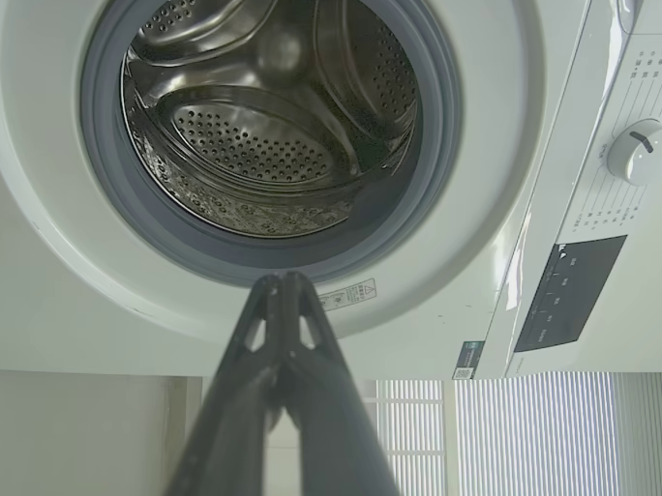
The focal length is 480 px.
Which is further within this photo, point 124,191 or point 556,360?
point 556,360

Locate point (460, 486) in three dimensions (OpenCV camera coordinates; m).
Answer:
(0.503, 0.943, 1.887)

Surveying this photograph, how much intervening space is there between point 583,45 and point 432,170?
154 millimetres

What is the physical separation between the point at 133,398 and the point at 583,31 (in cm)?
141.8

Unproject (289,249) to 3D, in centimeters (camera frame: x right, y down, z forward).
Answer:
(-4.9, 0.3, 54.2)

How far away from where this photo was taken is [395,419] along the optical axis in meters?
1.968

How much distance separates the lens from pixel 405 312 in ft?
1.778

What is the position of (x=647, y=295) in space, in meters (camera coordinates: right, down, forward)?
(0.372, 0.056, 0.585)

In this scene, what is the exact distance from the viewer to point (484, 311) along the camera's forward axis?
55.0 centimetres

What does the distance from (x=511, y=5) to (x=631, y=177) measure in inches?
8.07

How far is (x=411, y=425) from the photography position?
6.491 feet

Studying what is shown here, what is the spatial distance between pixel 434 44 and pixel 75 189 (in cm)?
35.9

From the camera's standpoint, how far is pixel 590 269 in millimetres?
543

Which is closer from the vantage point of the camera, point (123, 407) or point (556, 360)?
point (556, 360)

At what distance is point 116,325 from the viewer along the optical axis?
1.763ft

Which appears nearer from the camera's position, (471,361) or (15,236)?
(15,236)

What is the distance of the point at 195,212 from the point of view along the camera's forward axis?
535 mm

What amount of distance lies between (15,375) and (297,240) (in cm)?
63.7

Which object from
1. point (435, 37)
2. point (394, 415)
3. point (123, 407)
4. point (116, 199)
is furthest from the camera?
point (394, 415)

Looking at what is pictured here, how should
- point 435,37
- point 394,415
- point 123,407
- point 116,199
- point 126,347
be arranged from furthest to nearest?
1. point 394,415
2. point 123,407
3. point 126,347
4. point 116,199
5. point 435,37

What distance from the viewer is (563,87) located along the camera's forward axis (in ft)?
1.371

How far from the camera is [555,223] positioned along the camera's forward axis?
49.8 centimetres

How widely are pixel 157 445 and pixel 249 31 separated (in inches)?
56.55
